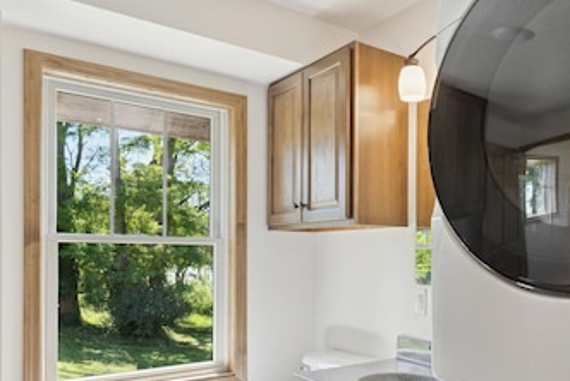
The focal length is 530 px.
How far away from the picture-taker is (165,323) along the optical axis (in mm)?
2793

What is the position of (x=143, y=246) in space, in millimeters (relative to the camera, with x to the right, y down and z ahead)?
(-688, 293, 2791)

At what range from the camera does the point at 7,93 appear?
2.48 metres

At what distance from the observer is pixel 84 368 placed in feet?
8.49

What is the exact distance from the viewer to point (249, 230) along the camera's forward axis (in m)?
2.93

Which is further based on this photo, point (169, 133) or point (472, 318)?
point (169, 133)

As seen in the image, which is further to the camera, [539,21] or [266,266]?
[266,266]

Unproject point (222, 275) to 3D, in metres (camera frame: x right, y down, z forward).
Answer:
(-0.33, 0.47, 2.93)

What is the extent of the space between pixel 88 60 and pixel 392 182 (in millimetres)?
1462

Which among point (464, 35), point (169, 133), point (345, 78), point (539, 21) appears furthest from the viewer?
point (169, 133)

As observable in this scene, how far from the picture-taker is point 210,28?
250cm

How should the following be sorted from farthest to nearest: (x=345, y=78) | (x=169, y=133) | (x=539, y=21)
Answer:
(x=169, y=133) → (x=345, y=78) → (x=539, y=21)

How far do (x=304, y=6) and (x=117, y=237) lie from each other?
143cm

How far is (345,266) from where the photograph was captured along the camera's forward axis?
9.35ft

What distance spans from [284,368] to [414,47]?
6.01 feet

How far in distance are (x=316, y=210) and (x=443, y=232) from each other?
161 cm

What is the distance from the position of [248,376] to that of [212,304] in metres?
0.43

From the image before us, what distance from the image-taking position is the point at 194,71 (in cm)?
289

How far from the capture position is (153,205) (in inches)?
111

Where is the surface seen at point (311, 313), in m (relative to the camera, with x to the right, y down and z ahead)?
(0.16, 0.72, 3.05)

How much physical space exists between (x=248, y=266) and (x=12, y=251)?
105cm

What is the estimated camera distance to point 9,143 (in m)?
2.46
